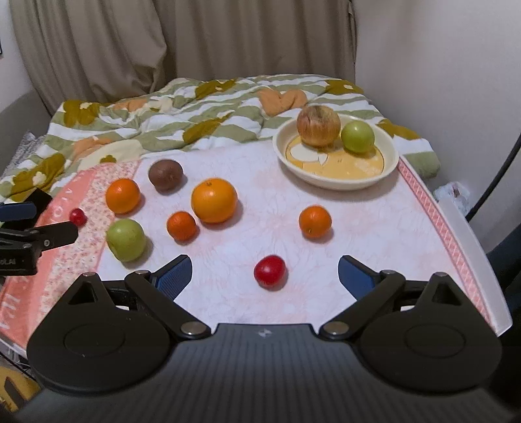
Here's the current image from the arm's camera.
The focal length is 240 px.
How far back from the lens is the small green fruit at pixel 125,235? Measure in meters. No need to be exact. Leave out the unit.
0.25
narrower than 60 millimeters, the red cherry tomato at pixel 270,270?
Yes
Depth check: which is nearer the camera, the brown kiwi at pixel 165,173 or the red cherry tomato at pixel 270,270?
red cherry tomato
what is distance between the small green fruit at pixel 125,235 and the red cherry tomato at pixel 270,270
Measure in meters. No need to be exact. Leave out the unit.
0.17
